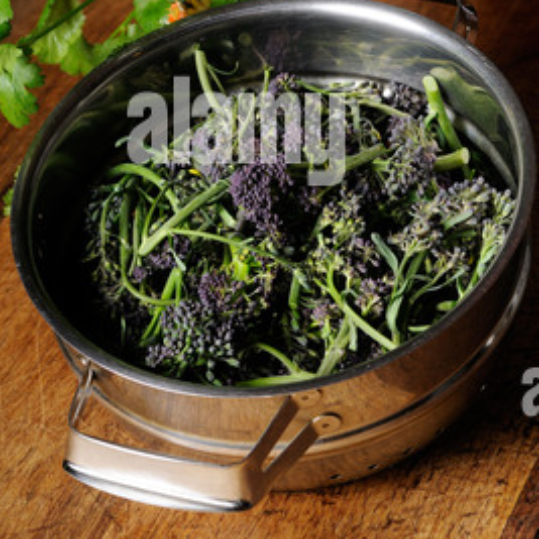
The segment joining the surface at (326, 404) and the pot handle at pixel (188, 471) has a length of 5.6 centimetres.
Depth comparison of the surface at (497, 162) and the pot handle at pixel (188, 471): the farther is the surface at (497, 162).
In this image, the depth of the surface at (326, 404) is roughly 60.8 centimetres.
